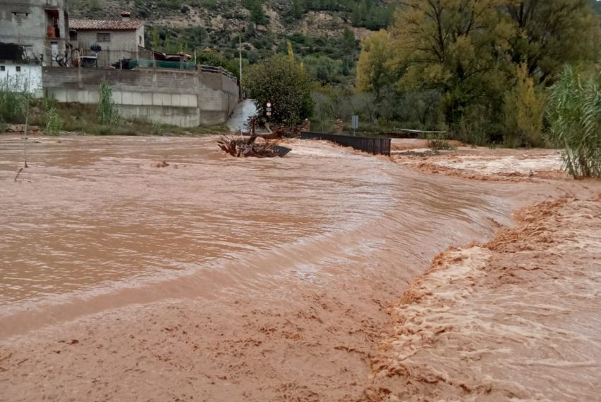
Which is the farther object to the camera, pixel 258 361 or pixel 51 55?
pixel 51 55

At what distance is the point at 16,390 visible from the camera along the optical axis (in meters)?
2.72

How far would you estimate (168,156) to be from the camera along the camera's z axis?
16172 millimetres

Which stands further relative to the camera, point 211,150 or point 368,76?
point 368,76

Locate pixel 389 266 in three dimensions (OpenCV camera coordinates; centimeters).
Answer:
(90, 66, 545)

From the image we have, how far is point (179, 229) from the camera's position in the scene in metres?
5.91

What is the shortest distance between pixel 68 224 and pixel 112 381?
3.53 meters

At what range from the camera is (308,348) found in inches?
141

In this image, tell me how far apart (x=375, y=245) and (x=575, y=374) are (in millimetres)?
2762

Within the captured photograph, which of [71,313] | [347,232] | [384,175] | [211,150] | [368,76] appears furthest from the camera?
[368,76]

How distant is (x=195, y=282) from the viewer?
421 cm

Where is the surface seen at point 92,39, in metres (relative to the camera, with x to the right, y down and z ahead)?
(-17.25, -13.38, 44.62)

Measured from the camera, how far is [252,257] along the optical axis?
4895 millimetres

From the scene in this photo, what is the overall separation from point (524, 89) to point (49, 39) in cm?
3188

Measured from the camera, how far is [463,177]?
14289mm

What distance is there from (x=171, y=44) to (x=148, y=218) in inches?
2876

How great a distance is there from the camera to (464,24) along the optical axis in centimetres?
3381

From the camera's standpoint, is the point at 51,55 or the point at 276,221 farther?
the point at 51,55

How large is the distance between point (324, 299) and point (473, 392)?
1.45 m

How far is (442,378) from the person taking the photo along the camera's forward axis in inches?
131

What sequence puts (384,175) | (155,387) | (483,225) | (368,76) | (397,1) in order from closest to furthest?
(155,387) < (483,225) < (384,175) < (397,1) < (368,76)

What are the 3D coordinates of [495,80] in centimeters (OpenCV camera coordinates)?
(1171, -725, 3238)

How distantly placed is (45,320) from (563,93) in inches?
504
